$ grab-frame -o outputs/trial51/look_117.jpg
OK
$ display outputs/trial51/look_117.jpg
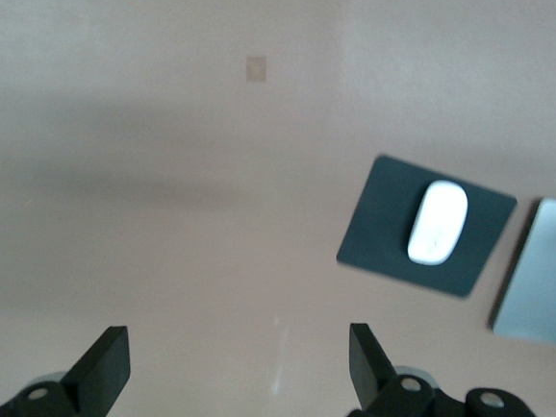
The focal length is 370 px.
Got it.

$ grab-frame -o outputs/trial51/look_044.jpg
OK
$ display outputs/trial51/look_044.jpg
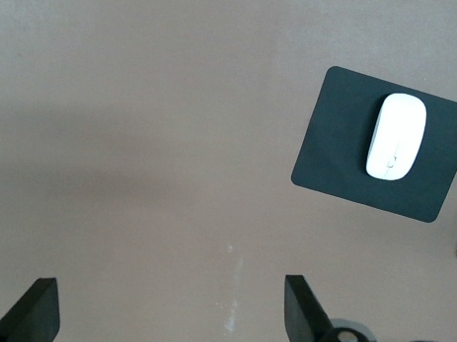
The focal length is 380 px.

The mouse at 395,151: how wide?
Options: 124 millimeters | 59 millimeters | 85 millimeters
59 millimeters
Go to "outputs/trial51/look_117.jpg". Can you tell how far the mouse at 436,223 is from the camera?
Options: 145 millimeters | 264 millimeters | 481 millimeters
481 millimeters
